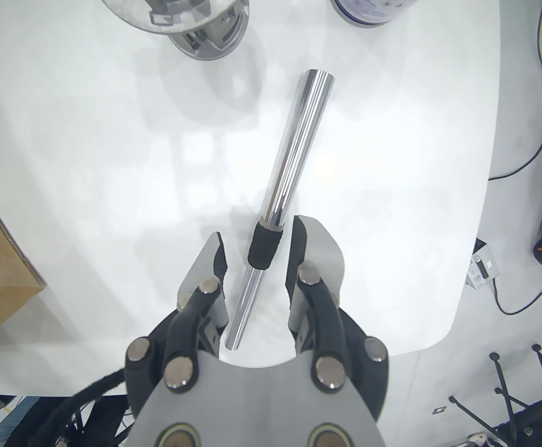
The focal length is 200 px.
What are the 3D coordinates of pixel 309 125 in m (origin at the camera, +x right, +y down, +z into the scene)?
(0.026, -0.059, 0.117)

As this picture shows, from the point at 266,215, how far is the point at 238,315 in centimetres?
9.4

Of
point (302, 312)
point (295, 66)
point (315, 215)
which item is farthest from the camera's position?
point (315, 215)

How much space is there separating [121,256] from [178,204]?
70mm

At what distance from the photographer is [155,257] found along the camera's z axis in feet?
0.546

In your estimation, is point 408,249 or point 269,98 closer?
point 269,98

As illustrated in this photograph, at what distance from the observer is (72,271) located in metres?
0.172

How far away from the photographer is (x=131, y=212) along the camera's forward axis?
149mm

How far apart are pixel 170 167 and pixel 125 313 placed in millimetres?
150

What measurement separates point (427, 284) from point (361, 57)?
0.623 ft

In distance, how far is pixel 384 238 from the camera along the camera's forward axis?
0.160 meters

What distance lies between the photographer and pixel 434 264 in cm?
17.1

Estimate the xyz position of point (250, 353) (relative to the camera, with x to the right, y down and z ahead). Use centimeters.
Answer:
(-1.6, 13.5, 21.8)

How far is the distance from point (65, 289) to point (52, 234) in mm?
58

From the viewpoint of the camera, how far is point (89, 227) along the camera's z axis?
0.154 m

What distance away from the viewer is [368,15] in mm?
86

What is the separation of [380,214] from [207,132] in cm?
13.5

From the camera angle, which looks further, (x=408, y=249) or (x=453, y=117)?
(x=408, y=249)

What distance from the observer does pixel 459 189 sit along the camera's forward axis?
5.61 inches

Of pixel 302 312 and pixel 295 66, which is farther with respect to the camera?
pixel 295 66

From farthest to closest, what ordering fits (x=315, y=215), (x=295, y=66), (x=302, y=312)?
(x=315, y=215) → (x=295, y=66) → (x=302, y=312)

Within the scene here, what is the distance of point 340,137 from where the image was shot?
0.128m

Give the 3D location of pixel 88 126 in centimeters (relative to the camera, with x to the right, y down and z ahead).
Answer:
(-11.3, -6.4, 12.4)
